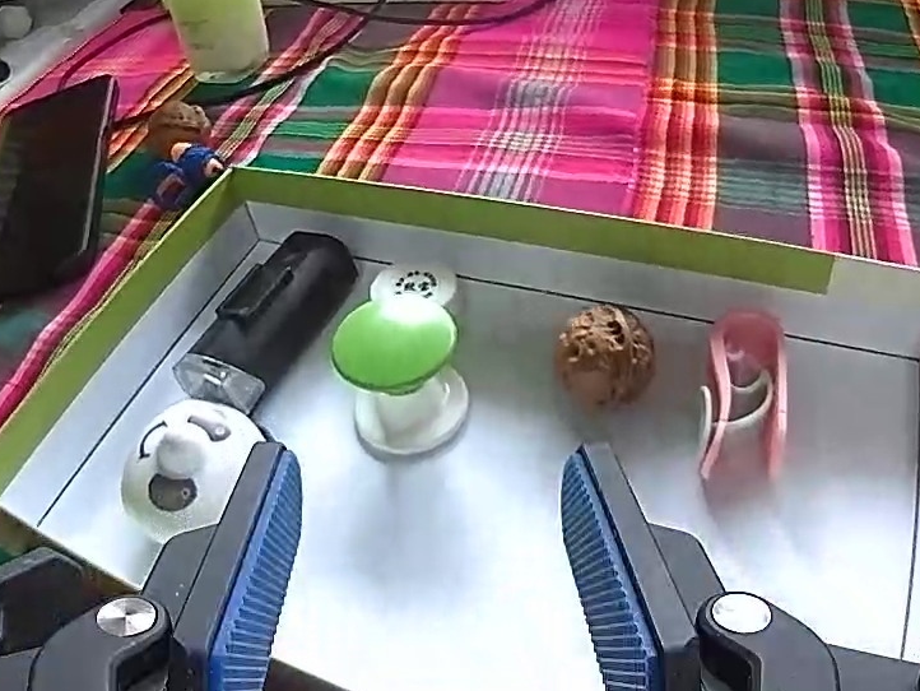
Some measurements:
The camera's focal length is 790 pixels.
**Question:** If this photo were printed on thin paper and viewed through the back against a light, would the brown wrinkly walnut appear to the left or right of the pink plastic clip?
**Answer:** right

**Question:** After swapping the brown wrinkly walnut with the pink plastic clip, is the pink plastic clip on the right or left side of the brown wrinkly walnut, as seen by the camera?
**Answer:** left

